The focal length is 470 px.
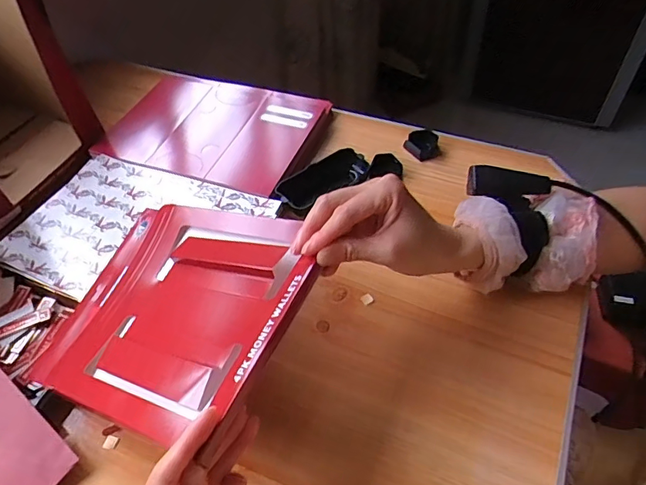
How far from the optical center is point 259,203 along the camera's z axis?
523mm

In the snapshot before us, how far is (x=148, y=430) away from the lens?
0.31 metres

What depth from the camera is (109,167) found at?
0.57 metres

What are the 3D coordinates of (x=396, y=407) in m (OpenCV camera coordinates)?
(0.062, 0.139, 0.391)

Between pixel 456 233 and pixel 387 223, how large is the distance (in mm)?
69

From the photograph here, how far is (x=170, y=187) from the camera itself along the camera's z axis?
545 millimetres

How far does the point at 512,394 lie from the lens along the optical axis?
391mm

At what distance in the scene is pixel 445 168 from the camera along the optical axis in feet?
1.86

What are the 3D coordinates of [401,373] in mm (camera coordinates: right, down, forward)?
(69, 115, 408)

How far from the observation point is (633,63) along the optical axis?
4.740 feet

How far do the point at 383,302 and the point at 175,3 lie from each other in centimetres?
128.4

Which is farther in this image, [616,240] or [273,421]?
[616,240]

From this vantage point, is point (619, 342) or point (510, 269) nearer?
point (510, 269)

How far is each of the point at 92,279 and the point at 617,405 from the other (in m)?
0.75

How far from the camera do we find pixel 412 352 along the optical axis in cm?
42.0

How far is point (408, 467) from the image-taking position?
14.23 inches

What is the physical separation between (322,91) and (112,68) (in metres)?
0.87

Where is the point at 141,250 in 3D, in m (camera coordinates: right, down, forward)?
(-0.179, 0.008, 0.460)

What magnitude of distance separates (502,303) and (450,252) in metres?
0.10

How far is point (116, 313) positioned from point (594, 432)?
490 mm

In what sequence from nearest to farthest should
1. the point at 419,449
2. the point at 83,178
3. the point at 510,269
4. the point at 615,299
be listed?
the point at 419,449
the point at 510,269
the point at 83,178
the point at 615,299

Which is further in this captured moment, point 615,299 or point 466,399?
point 615,299

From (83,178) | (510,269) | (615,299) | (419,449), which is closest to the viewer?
(419,449)
